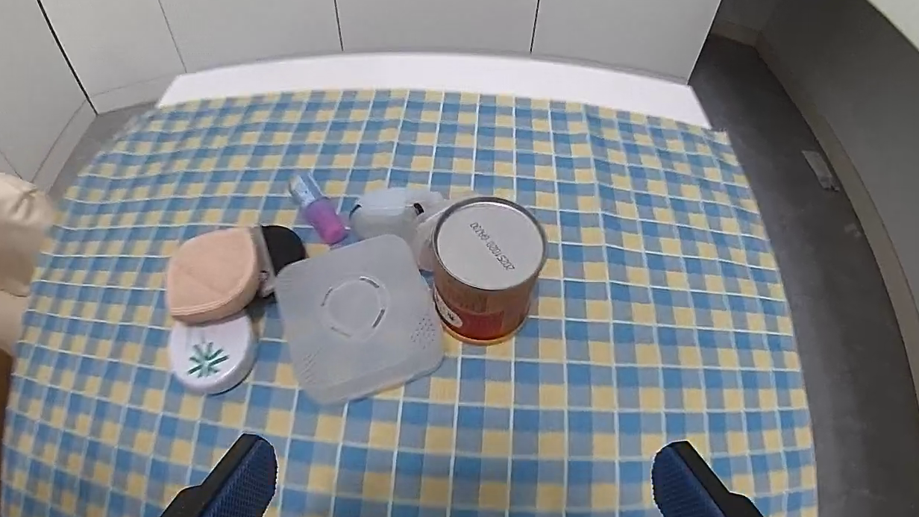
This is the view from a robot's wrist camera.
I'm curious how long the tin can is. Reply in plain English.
About 77 mm, I think.
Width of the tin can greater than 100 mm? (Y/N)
N
